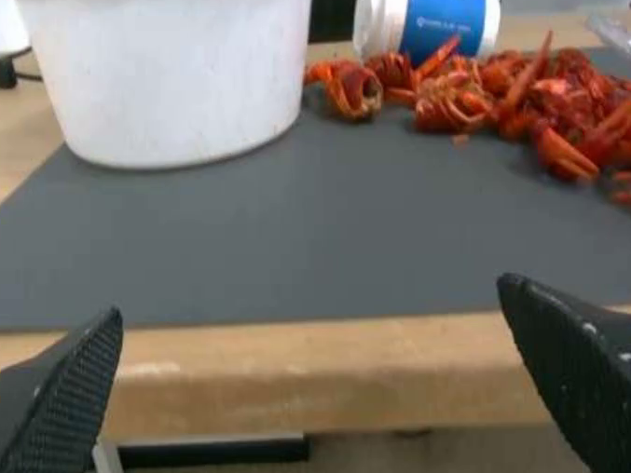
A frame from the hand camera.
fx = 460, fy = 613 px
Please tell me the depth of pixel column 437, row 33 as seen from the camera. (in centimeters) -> 42.9cm.
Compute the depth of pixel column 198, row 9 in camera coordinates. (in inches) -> 9.9in.
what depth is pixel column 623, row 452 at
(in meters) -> 0.083m.
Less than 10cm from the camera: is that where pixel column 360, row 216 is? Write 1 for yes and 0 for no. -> 0
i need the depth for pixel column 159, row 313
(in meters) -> 0.176m.
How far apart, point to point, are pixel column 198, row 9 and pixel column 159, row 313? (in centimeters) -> 13.9cm.
